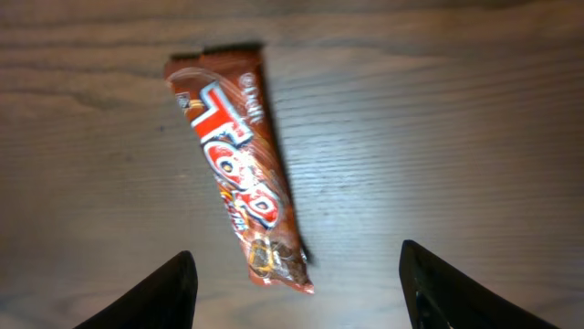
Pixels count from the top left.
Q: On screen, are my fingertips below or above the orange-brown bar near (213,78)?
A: below
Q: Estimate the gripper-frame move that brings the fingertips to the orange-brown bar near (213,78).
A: left 3.7 centimetres; up 4.9 centimetres; forward 7.7 centimetres
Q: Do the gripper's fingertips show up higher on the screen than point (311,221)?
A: no
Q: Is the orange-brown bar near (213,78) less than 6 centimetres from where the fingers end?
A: no
